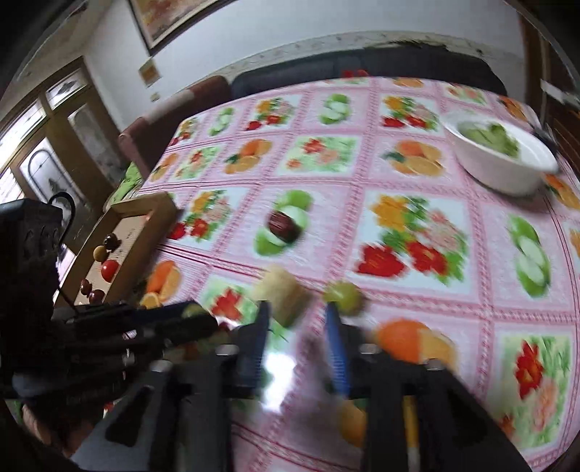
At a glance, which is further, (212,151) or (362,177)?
(212,151)

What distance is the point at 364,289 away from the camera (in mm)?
155

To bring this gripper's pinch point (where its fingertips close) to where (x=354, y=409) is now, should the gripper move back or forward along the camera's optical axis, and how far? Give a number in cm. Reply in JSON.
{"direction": "back", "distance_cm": 2.3}

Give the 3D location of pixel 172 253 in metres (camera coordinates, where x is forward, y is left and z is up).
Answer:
(0.242, 0.149, -0.004)

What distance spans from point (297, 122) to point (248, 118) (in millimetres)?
115

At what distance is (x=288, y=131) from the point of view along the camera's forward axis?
33.0 centimetres

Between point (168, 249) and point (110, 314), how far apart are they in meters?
0.145

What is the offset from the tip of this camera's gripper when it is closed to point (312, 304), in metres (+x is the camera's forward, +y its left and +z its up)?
(0.031, -0.011, -0.003)

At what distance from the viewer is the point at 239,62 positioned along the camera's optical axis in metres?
1.263

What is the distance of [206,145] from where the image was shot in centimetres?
39.7

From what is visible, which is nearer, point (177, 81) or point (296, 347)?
point (296, 347)

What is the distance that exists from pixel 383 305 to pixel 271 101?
1.387 feet

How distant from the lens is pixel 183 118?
46.62 inches

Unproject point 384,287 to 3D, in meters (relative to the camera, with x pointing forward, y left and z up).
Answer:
(0.151, -0.064, -0.027)

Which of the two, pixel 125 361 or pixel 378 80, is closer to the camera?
pixel 125 361

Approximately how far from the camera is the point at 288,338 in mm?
148

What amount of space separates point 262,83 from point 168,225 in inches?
55.57

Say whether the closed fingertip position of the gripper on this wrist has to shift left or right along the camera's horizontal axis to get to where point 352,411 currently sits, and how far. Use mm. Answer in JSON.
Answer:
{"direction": "right", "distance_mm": 33}

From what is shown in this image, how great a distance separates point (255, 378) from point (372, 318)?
0.096 metres

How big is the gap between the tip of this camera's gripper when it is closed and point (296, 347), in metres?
0.033

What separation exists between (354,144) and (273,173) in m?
0.116

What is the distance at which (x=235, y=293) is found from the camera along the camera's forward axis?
0.185 m

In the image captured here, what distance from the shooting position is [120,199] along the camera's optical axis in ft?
5.458

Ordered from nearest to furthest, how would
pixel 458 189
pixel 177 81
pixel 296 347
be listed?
pixel 296 347 → pixel 458 189 → pixel 177 81

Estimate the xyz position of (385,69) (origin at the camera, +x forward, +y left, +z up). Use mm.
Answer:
(849, -495, 993)

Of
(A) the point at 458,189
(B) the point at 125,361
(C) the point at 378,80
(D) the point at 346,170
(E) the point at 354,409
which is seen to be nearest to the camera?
(B) the point at 125,361

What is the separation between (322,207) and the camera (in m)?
0.216
